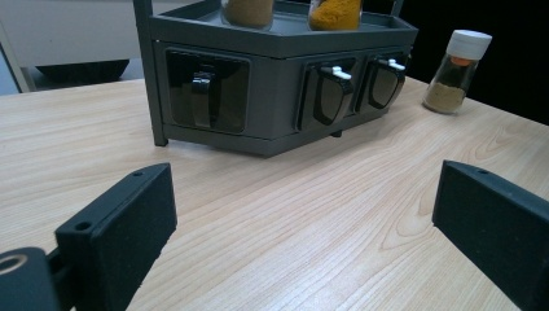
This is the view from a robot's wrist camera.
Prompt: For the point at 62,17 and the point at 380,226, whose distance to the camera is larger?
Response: point at 62,17

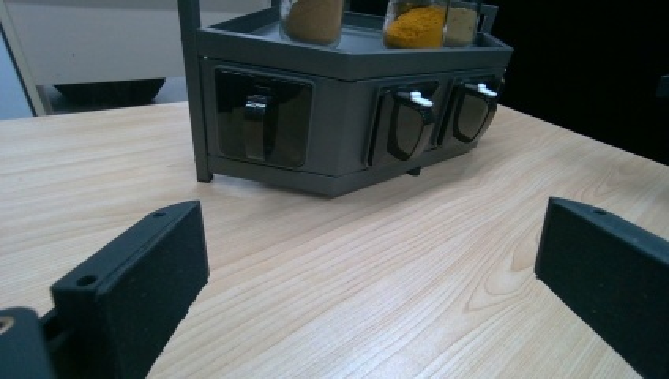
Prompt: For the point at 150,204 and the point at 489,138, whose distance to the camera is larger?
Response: point at 489,138

